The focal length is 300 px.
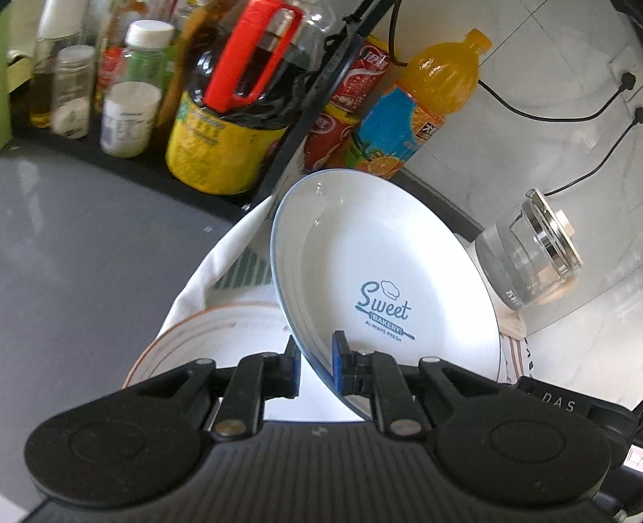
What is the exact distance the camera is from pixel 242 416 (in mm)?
64

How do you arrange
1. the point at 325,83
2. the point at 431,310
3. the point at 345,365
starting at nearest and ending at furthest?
1. the point at 345,365
2. the point at 325,83
3. the point at 431,310

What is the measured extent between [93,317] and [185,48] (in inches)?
8.81

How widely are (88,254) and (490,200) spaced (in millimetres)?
586

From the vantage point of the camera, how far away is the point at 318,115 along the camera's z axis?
0.185m

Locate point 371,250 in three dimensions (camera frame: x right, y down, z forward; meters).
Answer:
(0.039, -0.015, 0.220)

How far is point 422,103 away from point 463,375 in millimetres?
297

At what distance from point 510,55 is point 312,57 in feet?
1.009

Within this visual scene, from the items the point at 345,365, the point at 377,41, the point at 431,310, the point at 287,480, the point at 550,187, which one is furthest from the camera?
the point at 550,187

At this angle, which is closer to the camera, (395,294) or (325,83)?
(325,83)

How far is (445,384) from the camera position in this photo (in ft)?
0.257

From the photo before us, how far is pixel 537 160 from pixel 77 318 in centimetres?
63.2

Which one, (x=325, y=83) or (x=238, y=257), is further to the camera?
(x=238, y=257)

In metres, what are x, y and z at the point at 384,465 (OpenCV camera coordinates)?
(0.013, 0.038, 0.048)

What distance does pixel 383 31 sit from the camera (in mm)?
269

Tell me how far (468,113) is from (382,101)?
15.5 cm

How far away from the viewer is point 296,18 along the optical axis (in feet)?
0.481

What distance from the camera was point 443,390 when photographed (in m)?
0.075

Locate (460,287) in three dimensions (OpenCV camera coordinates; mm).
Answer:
(116, 15, 226)

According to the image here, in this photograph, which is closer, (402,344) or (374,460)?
(374,460)

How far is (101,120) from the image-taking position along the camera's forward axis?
22.0cm

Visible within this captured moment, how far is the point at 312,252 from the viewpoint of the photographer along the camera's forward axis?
0.193 meters

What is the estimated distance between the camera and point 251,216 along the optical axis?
235 mm
